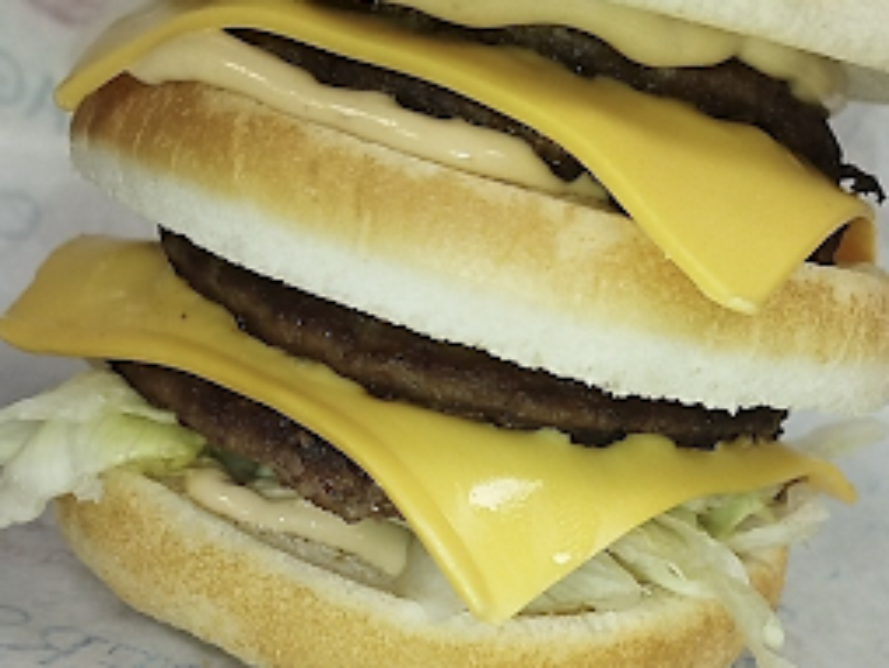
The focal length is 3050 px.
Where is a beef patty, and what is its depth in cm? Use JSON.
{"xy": [386, 379], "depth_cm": 38.0}
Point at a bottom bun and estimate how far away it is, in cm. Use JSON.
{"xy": [393, 631], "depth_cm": 38.9}
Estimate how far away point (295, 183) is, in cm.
36.7
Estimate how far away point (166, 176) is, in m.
0.380
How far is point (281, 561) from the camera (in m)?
0.394
